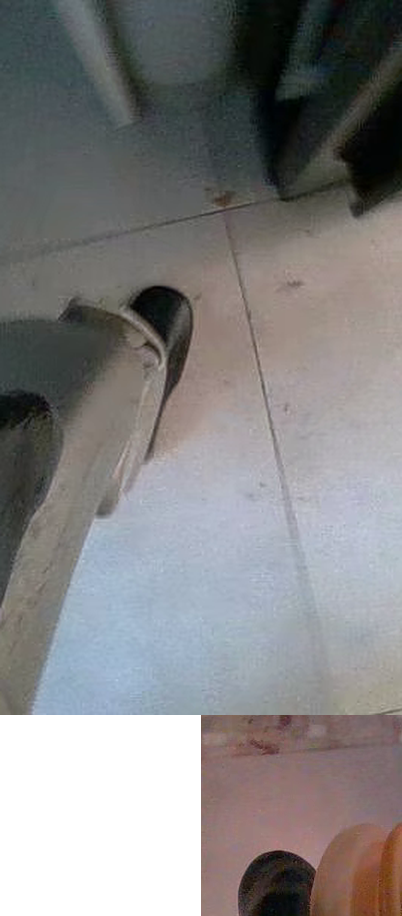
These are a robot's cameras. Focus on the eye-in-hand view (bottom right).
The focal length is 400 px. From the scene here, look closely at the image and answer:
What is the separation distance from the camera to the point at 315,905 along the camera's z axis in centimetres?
7.7

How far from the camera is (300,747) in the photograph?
67.3 cm

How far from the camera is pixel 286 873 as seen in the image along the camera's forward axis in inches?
3.23

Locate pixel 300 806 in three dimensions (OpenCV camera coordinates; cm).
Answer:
(0.1, -1.5, 65.9)

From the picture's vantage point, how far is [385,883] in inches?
3.06

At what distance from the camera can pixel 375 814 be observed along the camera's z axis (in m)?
0.663

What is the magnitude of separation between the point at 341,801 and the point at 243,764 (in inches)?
6.83

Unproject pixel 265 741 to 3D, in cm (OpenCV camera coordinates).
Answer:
(-5.8, -12.1, 67.3)

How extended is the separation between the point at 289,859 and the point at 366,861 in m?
0.023

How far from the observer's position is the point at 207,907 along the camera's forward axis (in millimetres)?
630

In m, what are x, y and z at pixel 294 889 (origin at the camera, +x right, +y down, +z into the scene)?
(-0.001, 0.014, 0.074)

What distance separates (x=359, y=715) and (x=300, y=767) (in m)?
0.137

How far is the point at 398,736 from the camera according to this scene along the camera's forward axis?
68.4 centimetres

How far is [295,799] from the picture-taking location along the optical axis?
660 millimetres

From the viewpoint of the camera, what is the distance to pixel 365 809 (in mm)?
663
